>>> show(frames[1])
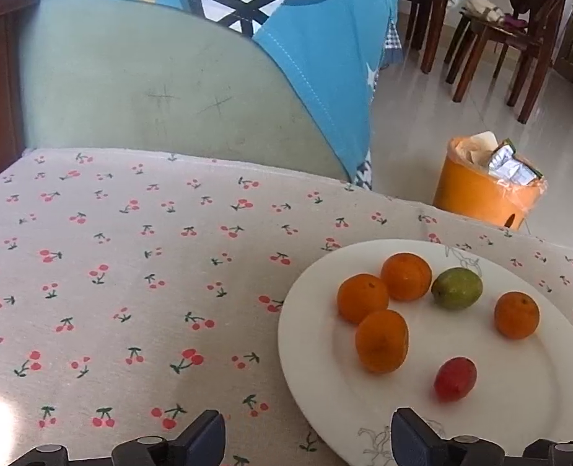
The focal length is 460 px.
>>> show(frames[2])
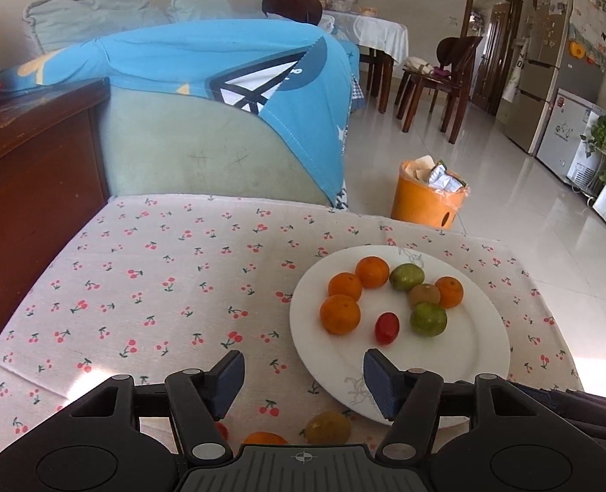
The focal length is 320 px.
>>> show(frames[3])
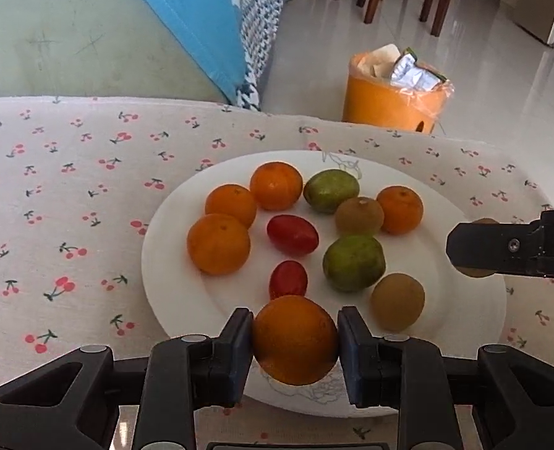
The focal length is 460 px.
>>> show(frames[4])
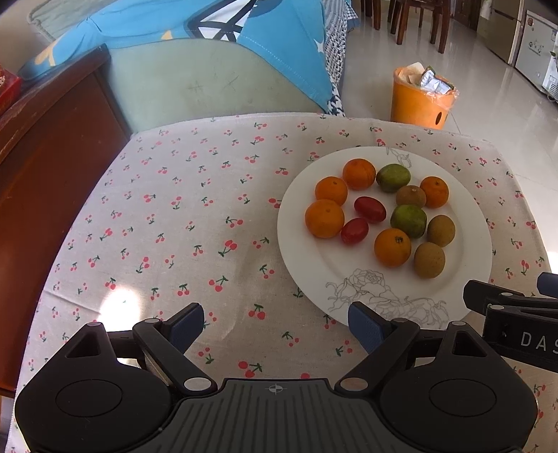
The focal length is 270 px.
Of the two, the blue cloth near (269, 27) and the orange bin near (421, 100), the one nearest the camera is the blue cloth.
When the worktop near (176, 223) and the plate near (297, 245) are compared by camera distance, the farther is the worktop.
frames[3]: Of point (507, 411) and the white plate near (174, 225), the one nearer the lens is point (507, 411).
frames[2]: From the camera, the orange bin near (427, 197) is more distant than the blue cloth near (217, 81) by 43.6 cm.
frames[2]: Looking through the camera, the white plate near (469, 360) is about 24.5 cm away.
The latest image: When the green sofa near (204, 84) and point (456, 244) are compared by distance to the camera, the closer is point (456, 244).
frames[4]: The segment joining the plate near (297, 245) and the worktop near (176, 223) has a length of 12.9 cm.
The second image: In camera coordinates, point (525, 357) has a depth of 25.5 cm.
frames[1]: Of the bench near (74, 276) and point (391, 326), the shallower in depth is point (391, 326).
